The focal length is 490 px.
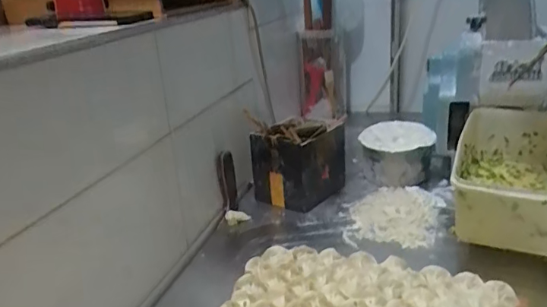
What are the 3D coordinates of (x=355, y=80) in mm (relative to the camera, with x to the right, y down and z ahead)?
(232, -204, 1369)

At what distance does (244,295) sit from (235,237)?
0.767 ft

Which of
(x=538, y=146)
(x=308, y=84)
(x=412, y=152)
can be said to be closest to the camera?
(x=538, y=146)

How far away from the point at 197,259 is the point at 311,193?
0.262 m

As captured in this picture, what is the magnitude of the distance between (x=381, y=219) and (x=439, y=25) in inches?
33.60

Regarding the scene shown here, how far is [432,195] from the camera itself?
0.905 metres

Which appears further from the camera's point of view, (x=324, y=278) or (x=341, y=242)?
(x=341, y=242)

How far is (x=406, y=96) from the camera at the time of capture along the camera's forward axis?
1491 mm

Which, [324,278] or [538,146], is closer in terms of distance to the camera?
[324,278]

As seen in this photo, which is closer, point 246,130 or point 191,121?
point 191,121

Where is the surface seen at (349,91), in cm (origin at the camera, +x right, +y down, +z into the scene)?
(21.4, -17.4, 136.6)

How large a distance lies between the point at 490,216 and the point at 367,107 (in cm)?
83.5

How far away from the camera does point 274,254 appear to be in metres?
0.697

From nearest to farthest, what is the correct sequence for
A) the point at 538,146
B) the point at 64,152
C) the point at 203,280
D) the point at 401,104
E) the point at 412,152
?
1. the point at 64,152
2. the point at 203,280
3. the point at 538,146
4. the point at 412,152
5. the point at 401,104

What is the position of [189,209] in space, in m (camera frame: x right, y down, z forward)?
(-0.155, 0.103, 0.897)

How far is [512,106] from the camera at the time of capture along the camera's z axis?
84.1cm

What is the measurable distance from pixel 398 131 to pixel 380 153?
3.31 inches

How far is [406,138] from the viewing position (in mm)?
992

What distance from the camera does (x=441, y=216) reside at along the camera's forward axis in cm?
84.5

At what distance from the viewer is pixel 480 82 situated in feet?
2.772

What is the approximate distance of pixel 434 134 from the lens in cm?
95.0

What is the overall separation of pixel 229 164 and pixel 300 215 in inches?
6.12

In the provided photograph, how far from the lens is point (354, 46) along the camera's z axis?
1.323 metres
